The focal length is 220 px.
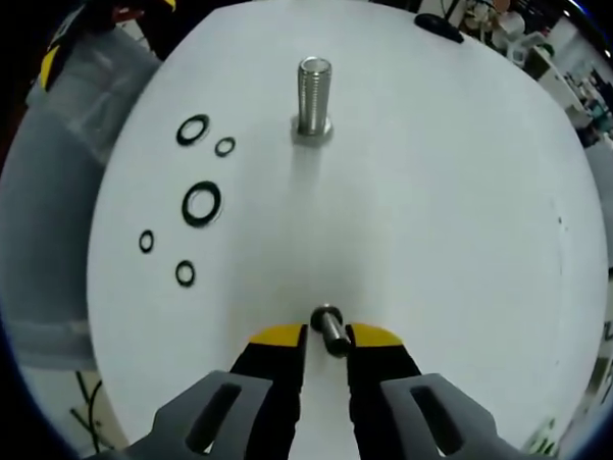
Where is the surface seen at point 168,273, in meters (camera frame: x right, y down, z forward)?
(-0.102, 0.032, 0.135)

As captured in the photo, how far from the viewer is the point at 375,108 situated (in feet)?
0.537

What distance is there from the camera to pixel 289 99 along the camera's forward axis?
0.166 m

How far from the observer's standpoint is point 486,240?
0.137 metres

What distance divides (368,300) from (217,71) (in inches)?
10.56

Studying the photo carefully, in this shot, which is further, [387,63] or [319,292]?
[387,63]

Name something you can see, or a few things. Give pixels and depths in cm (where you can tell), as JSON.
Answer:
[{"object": "white table", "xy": [443, 186], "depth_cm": 14.7}, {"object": "large bolt", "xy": [312, 96], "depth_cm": 11.1}, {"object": "small bolt", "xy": [329, 325]}]

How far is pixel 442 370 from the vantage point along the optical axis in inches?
4.56

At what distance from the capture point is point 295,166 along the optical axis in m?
0.151

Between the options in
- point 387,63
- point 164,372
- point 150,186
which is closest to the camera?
point 164,372

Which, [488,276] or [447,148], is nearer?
[488,276]

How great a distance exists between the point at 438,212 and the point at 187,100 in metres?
0.258

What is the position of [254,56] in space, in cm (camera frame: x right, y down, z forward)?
(-6.3, -19.8, 18.4)

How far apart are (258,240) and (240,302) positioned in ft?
0.141

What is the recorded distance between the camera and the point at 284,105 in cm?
16.4

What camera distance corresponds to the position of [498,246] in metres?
0.136

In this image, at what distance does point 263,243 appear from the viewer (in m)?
0.139

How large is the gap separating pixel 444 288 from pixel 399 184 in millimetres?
84
